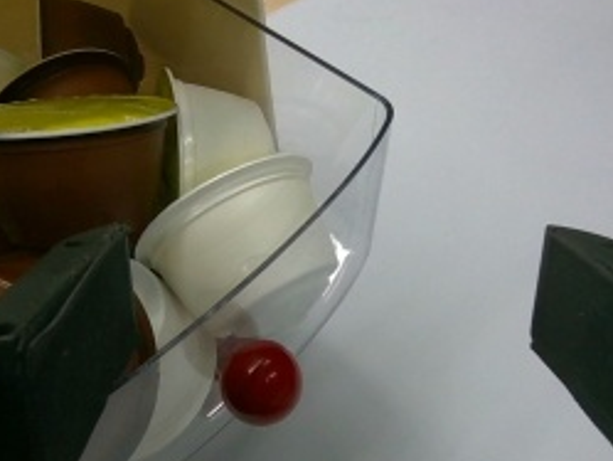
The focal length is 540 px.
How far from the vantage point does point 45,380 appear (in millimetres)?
66

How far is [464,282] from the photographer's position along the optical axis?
275 millimetres

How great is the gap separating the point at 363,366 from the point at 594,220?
153 millimetres

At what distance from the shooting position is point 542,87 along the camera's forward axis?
0.37 m

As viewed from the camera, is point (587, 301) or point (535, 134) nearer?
point (587, 301)

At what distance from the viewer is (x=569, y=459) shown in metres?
0.22

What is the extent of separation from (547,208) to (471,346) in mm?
100

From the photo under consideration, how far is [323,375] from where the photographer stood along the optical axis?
249 millimetres

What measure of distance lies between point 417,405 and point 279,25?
1.101ft

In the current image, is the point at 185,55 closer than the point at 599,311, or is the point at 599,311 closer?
the point at 599,311

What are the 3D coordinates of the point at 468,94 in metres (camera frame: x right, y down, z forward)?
(0.112, -0.094, 0.369)

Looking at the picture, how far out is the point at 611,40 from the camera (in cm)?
39.6

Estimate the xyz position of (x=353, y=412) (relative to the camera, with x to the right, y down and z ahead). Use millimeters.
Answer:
(20, 80, 238)

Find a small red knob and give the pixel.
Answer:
[259,378]

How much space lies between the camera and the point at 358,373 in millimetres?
249

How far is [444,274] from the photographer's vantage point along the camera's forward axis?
0.28 metres

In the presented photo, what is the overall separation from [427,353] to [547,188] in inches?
5.10

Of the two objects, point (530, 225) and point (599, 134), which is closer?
point (530, 225)
